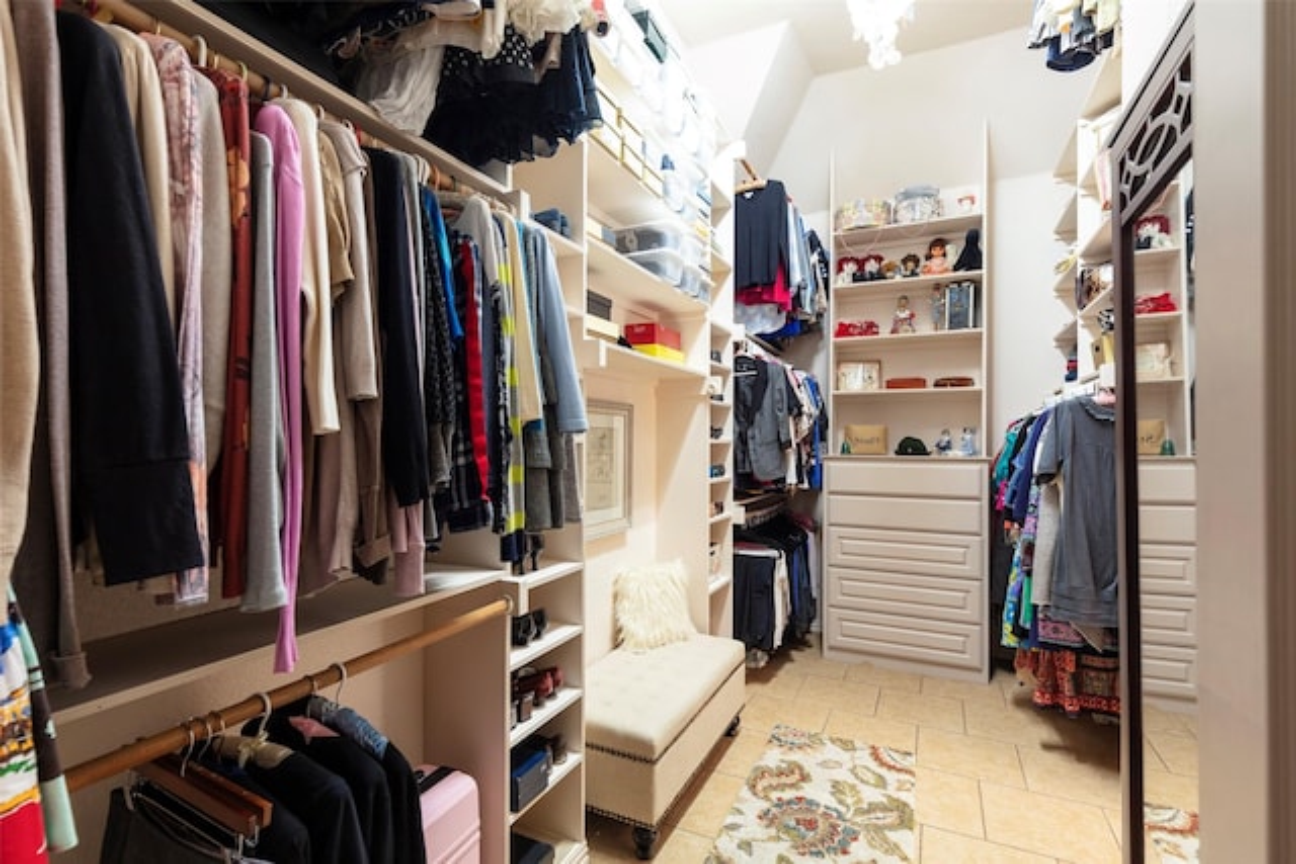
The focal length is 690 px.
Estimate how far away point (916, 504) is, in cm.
328.1
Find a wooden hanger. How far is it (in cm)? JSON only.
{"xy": [209, 794], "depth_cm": 98.0}
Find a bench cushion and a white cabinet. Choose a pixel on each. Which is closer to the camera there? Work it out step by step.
Bench cushion: pixel (655, 693), depth: about 209.8 cm
White cabinet: pixel (910, 496), depth: about 329.2 cm
Compare the depths: 209.8 < 329.2
Closer to the camera: bench cushion
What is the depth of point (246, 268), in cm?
90.8
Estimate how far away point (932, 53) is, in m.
3.225
